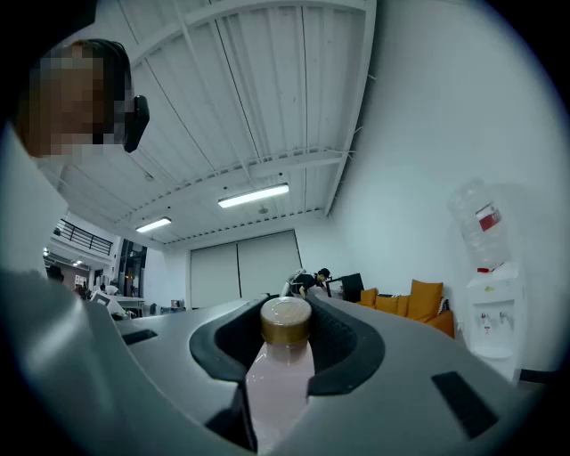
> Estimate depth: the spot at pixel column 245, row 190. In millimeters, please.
2467 millimeters
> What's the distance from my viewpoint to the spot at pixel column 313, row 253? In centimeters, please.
338.0 centimeters
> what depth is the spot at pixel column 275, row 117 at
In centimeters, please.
136.9 centimeters
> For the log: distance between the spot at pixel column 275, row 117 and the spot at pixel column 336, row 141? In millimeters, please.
985 millimeters
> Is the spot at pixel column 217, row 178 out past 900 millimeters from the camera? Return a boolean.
true
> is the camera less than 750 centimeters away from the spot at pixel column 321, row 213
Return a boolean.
true
